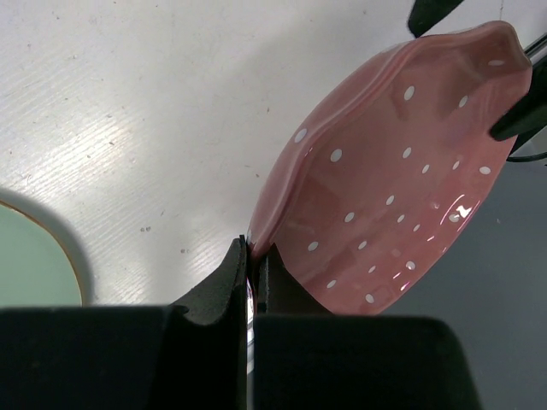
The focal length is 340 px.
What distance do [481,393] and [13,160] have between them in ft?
1.95

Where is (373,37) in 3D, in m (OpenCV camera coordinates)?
(0.107, -0.180, 0.351)

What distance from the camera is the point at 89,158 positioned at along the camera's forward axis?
0.973ft

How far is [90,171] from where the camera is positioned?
0.30 metres

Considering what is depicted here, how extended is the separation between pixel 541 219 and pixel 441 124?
376 millimetres

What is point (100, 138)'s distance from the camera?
0.30m

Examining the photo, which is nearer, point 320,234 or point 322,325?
point 322,325

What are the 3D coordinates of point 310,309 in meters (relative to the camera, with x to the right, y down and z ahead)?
(0.009, 0.023, 0.077)

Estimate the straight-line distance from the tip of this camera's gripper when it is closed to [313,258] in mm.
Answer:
42

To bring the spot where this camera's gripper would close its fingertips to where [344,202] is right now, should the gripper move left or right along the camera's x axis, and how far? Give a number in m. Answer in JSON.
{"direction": "right", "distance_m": 0.041}

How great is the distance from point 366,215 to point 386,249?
52mm

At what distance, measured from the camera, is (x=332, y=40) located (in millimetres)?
340

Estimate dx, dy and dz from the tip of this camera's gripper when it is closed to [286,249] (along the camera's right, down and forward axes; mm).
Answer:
(13, 2, 9)

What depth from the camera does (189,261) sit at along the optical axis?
33.0cm

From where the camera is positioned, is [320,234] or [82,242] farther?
[82,242]

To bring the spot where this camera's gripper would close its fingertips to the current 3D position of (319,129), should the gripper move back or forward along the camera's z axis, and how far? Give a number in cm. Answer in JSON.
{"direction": "back", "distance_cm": 3.7}

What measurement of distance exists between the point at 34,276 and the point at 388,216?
0.30m

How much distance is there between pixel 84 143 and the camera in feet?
0.96

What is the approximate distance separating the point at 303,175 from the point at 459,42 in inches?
3.13

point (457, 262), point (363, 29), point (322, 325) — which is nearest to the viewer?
point (322, 325)

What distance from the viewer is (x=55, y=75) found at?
0.28 m

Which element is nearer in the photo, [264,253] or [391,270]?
[264,253]

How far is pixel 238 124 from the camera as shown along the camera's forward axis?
12.84 inches

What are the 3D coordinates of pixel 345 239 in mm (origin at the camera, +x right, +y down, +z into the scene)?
(41, 18, 188)

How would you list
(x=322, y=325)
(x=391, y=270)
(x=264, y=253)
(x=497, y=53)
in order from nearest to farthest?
(x=322, y=325) < (x=264, y=253) < (x=497, y=53) < (x=391, y=270)

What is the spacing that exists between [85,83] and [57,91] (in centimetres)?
2.4

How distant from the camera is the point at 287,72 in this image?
13.07 inches
